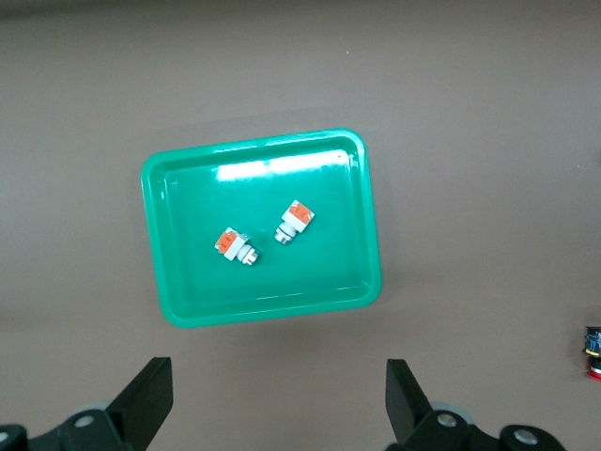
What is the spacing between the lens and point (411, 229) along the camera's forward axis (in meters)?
0.558

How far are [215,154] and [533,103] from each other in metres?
0.482

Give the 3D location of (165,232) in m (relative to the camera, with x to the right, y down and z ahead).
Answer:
(-0.208, 0.004, 0.548)

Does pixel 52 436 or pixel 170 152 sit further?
pixel 170 152

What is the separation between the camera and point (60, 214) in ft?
1.848

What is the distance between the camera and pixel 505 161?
0.548 m

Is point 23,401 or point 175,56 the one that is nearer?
point 175,56

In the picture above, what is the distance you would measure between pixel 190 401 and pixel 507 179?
606mm

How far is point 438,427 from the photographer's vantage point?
0.101 metres

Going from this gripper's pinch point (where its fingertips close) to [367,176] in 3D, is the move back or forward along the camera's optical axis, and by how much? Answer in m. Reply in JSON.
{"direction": "forward", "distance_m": 0.361}

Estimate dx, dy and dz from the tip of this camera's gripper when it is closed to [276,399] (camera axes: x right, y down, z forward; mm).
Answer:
(-33, 209, 414)

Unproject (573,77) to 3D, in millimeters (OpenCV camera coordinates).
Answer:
(403, -227, 539)

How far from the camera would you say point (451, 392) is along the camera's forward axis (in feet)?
1.882

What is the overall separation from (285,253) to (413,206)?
8.20 inches

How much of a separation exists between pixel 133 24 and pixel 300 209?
37.5 centimetres

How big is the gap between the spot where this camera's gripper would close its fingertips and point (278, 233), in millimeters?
378

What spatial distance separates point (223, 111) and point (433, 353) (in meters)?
0.496

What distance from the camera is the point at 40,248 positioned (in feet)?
1.861

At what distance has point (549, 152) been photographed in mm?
547

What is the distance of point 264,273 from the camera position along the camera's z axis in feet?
1.855

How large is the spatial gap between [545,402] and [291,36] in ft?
2.272

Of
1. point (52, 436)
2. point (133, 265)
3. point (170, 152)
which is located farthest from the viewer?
point (133, 265)

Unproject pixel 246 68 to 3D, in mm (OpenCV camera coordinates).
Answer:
(-85, -242, 544)

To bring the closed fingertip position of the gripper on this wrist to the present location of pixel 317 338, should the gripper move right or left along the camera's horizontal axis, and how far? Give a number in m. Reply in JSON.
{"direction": "right", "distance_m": 0.033}

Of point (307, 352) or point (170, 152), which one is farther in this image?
point (307, 352)

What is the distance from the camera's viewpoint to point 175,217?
56.1 centimetres

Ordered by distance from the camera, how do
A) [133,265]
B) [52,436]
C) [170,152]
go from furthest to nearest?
[133,265] → [170,152] → [52,436]
